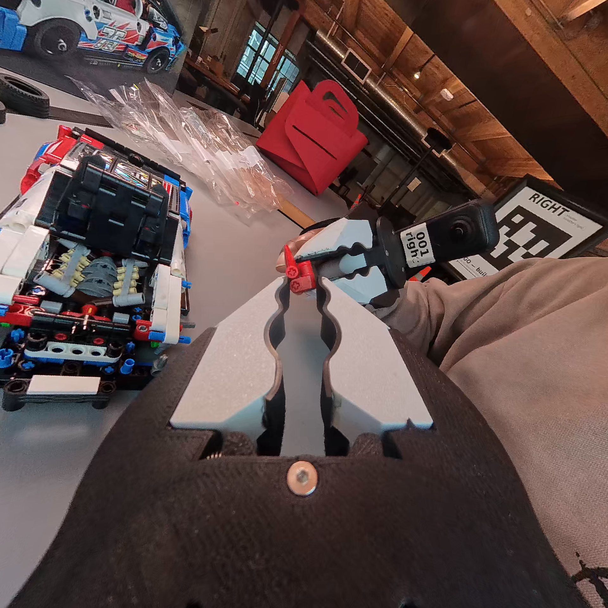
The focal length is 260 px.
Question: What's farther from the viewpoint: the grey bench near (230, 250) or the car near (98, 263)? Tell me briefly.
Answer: That's the grey bench.

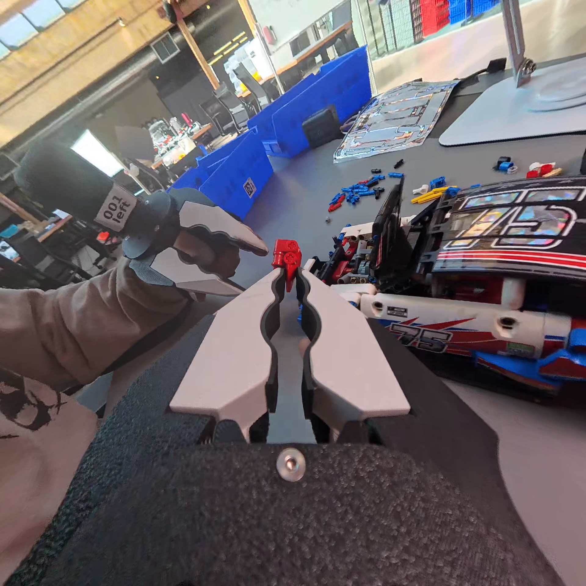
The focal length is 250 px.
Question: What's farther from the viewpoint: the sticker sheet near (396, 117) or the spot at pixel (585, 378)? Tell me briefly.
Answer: That's the sticker sheet near (396, 117).

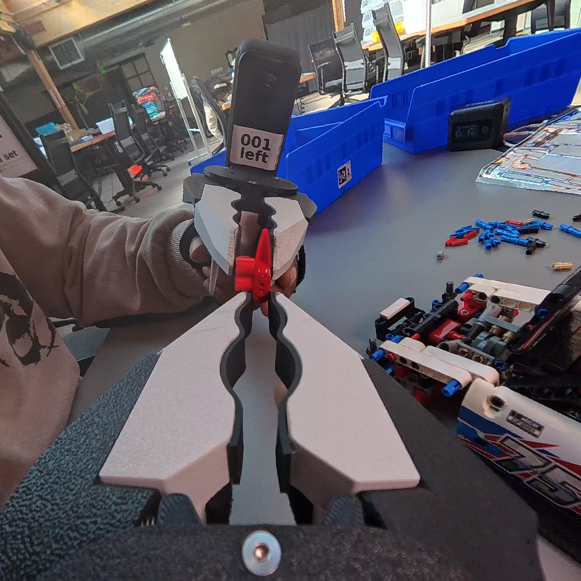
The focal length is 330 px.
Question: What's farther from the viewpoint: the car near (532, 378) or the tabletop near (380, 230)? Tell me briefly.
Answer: That's the tabletop.

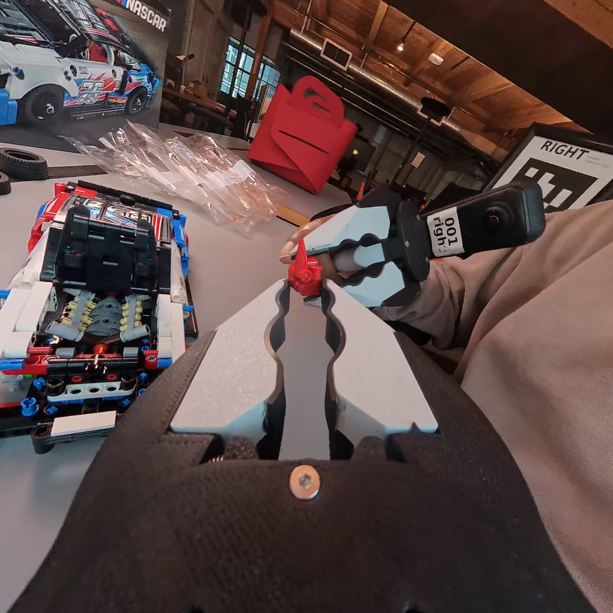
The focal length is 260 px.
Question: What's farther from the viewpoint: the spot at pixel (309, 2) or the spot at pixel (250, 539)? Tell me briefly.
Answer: That's the spot at pixel (309, 2).

